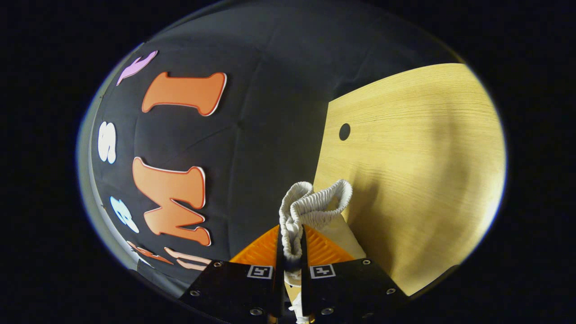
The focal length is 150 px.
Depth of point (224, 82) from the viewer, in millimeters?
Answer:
336
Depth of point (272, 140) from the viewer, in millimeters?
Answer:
432
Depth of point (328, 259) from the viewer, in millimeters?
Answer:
71
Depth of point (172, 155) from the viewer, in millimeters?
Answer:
338
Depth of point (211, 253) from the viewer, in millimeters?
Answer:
446
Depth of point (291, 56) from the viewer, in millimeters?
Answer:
390
